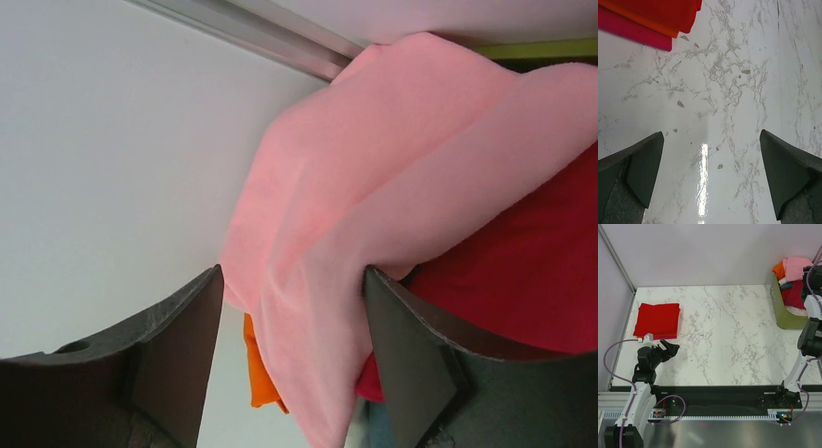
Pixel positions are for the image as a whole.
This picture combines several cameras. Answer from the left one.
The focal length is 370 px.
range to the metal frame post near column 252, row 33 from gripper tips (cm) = 19
